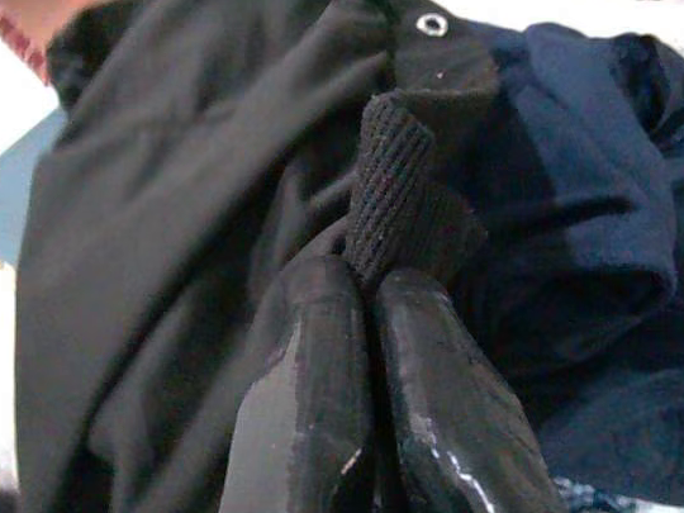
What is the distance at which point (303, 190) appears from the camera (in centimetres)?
16.0

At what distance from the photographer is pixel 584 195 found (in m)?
0.17

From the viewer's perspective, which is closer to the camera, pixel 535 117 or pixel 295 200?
pixel 295 200

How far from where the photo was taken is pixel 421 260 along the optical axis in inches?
3.71

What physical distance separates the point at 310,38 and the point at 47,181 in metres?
0.13

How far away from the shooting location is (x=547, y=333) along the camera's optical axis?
0.17 metres

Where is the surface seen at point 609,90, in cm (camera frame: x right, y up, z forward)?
(10.0, 6.2, 19.0)

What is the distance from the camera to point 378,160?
0.283 feet

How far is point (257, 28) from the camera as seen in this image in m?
0.26

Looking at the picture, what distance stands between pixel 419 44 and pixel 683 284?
141 mm

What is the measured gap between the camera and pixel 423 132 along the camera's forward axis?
88 millimetres

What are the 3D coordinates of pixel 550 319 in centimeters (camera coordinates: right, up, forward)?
(6.9, -2.1, 16.9)

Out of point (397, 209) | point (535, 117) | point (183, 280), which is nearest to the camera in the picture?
point (397, 209)

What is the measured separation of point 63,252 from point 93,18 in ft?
0.67

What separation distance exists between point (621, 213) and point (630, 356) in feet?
0.16

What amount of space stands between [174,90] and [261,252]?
12.1cm

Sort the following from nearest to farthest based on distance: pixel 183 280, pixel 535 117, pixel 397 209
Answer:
1. pixel 397 209
2. pixel 183 280
3. pixel 535 117

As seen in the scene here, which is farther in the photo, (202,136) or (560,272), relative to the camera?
(202,136)

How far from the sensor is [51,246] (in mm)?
204

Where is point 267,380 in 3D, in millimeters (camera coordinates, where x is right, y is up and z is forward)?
(-10, -16, 65)

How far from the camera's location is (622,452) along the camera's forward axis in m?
0.17

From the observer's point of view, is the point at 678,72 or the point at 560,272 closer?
the point at 560,272
